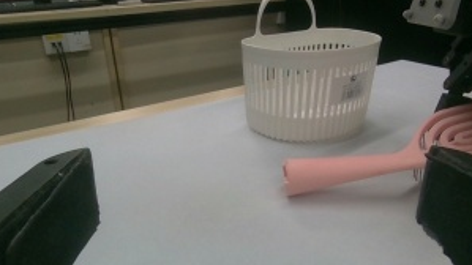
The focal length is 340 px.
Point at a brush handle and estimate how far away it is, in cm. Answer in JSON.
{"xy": [311, 174], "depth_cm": 27.1}
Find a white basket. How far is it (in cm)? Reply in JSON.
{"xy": [310, 67], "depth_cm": 32.7}
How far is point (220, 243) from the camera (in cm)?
23.8
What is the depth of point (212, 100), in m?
0.571
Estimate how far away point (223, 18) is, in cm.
160.4
